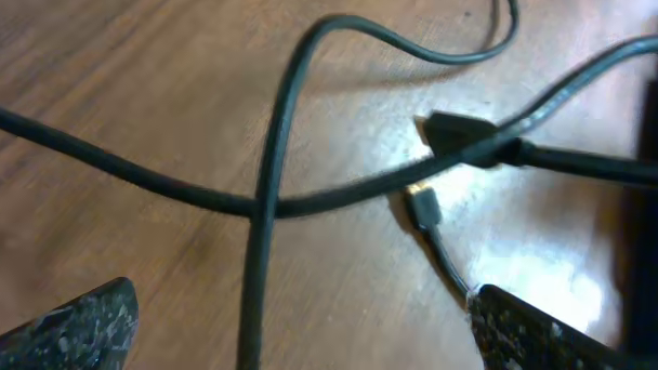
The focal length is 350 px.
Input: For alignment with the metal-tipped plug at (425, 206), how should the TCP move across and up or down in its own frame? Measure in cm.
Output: right: 6.0 cm; down: 2.3 cm
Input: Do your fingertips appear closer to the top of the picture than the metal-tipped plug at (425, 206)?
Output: no
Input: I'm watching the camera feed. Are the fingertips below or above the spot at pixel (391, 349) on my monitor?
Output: above
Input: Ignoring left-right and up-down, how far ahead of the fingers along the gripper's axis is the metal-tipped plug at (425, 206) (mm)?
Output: approximately 88 mm
